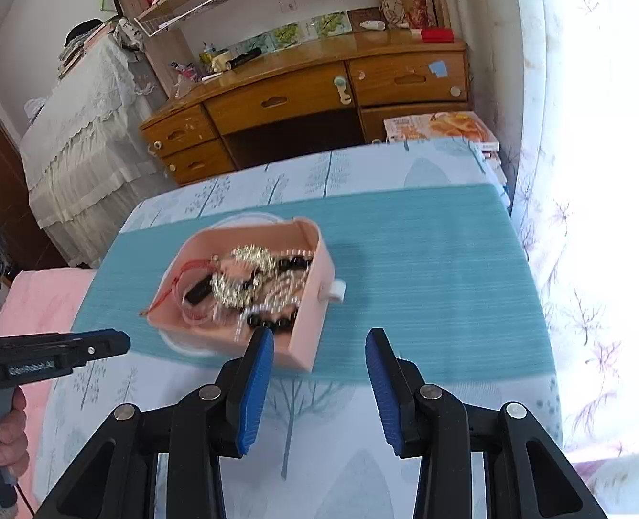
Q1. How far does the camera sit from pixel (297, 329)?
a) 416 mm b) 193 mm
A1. b

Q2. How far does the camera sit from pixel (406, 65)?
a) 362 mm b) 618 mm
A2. b

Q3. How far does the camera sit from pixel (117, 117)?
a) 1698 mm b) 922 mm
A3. b

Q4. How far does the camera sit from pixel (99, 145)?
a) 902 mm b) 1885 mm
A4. a

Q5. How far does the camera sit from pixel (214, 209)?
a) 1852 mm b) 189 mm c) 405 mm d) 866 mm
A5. c

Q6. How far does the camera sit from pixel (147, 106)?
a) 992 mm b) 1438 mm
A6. a

